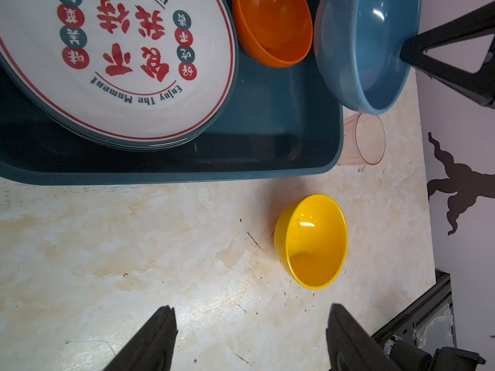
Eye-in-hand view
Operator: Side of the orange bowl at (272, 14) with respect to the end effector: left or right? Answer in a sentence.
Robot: It's right for the orange bowl at (272, 14).
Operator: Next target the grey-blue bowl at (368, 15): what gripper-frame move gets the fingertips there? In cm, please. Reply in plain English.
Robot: 11.1 centimetres to the right, 12.0 centimetres up and 18.8 centimetres forward, gripper frame.
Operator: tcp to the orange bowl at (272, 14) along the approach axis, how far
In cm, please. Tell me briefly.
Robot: About 30.4 centimetres, forward only.
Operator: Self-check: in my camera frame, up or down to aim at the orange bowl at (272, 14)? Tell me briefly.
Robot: Should be up.
